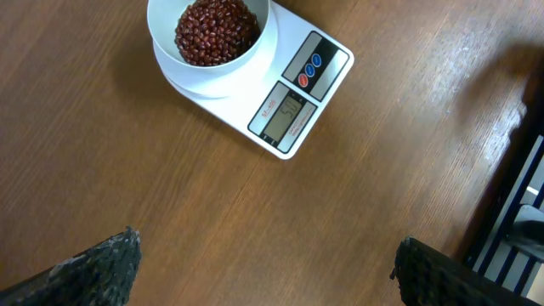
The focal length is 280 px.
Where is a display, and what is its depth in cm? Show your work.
Pixel: (286, 114)
Edges: (270, 137), (295, 99)
Size in pixels = √((295 − 270)² + (137 − 99)²) = 45 px
Physical size ≈ 5.2 cm
Depth = focal length × physical size ÷ size in pixels = 280 × 5.2 ÷ 45 = 32.4 cm
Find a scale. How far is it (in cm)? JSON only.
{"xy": [284, 84], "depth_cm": 32.0}
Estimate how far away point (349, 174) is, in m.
0.327
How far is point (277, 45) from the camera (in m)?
0.323
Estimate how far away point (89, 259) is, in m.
0.072
